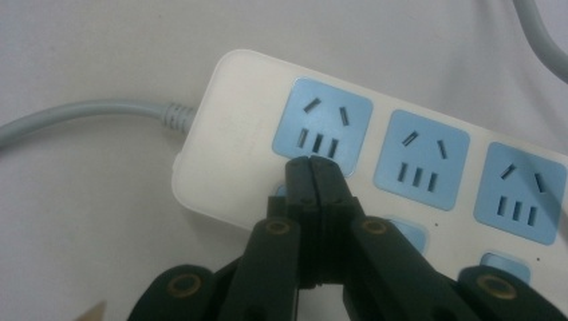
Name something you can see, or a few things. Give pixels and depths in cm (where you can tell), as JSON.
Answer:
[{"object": "power strip", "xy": [235, 126], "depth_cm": 11.7}, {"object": "grey cord", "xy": [81, 114]}]

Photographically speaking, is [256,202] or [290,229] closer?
[290,229]

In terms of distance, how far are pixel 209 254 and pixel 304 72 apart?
0.307 feet

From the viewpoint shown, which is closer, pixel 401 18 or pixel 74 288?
pixel 74 288

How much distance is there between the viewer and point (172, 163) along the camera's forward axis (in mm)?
142

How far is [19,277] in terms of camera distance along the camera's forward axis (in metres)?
0.133

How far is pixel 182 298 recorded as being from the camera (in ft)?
0.174

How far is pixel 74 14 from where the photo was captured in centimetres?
15.2

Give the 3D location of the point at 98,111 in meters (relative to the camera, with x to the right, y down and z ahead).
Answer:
(-0.084, -0.022, 0.132)

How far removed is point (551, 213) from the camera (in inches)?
4.56

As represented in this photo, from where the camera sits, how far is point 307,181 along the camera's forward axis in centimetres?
8.4

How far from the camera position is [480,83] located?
0.154 meters

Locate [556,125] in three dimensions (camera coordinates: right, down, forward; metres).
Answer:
(0.144, -0.019, 0.153)

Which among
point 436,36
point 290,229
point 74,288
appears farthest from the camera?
point 436,36

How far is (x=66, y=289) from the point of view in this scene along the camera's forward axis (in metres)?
0.133

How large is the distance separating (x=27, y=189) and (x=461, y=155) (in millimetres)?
197

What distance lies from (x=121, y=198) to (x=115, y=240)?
0.064 feet

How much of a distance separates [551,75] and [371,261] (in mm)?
172
